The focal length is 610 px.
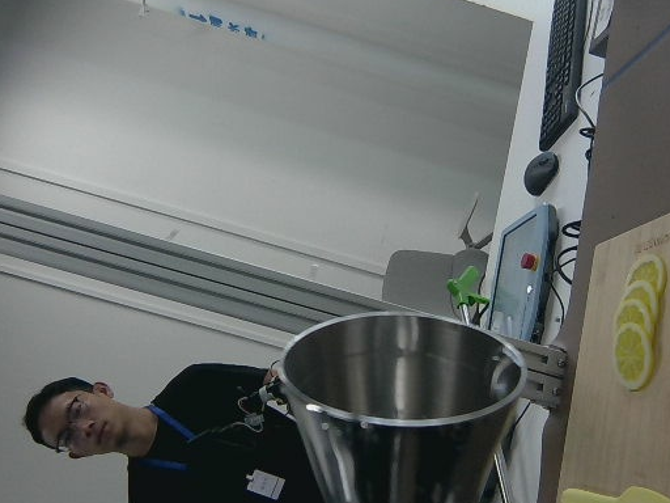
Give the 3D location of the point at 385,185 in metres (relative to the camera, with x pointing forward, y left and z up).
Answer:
(2.790, -0.232, 0.304)

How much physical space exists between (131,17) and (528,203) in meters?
2.30

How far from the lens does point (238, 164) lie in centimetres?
274.1

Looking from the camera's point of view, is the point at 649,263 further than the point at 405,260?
No

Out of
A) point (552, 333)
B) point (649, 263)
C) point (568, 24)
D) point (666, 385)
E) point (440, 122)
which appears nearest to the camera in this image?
point (666, 385)

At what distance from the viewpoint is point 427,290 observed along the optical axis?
2156 millimetres

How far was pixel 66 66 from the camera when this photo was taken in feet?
9.09

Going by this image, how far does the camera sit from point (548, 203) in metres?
1.17

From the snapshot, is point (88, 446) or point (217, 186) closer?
point (88, 446)

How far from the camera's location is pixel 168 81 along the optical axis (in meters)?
2.80

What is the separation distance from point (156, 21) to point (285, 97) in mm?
706

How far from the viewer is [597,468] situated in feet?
1.81

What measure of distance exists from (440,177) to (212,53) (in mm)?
1213

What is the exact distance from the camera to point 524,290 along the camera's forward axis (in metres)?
1.10

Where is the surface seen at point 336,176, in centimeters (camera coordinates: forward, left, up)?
(277.6, -0.9, 34.4)

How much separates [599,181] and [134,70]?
8.243ft

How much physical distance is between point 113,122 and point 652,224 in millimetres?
2575

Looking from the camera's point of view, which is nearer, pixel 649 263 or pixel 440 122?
pixel 649 263

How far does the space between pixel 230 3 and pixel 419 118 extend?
0.99 meters

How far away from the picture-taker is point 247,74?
2843 mm

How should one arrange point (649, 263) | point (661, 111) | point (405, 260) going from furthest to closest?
point (405, 260) > point (661, 111) > point (649, 263)

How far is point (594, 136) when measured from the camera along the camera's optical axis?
0.80m

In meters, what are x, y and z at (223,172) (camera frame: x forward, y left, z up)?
(2.725, 0.499, 0.354)
